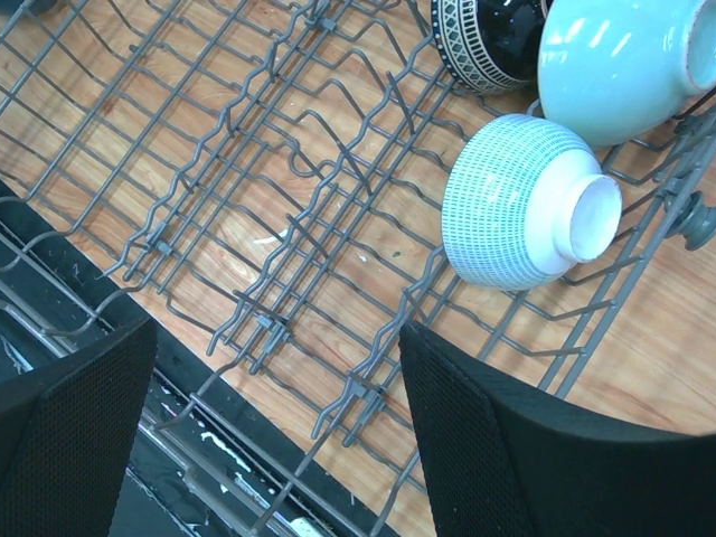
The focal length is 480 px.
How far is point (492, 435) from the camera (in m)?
0.080
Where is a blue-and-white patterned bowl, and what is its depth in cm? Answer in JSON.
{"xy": [531, 206], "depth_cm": 25.5}
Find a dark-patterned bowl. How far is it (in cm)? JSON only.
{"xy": [486, 30], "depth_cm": 29.8}
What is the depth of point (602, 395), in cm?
31.5
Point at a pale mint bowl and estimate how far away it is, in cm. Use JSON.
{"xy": [633, 53], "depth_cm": 26.3}
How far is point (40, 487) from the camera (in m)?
0.084
